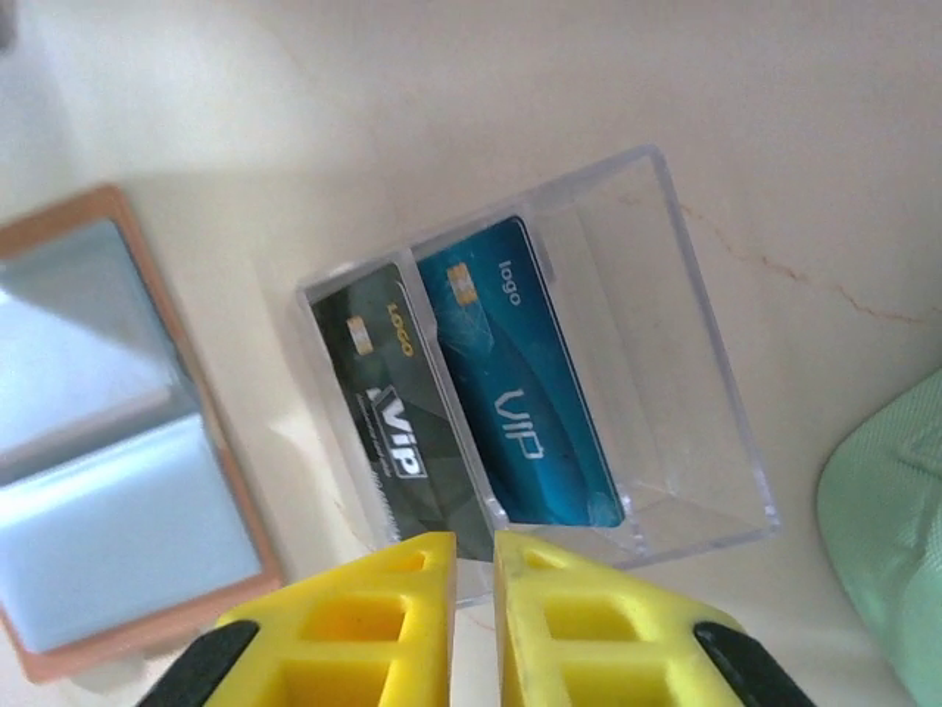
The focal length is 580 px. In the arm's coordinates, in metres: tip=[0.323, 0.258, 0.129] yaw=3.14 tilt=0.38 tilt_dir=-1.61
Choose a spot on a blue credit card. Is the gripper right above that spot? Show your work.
Blue credit card: at (502, 342)
Spot straight below the gripper: (471, 452)
Gap right in the picture: about 0.009 m
Gap up in the picture: about 0.031 m
Picture right, in the arm's axes = (cos(yaw), sin(yaw)) = (cos(3.14), sin(3.14)) = (-1.000, 0.002)
Picture up, in the arm's axes = (-sin(yaw), cos(yaw)) = (-0.002, -1.000)
Move = gap right * picture right + gap up * picture up = 0.009 * (-1.000, 0.002) + 0.031 * (-0.002, -1.000) = (-0.009, -0.031) m
Goal = tip + move = (0.323, 0.258) + (-0.009, -0.031) = (0.314, 0.227) m
Distance to move = sqrt((-0.009)^2 + (-0.031)^2) = 0.032 m
Lined up (within 0.02 m)? 0.032 >= 0.02, so no
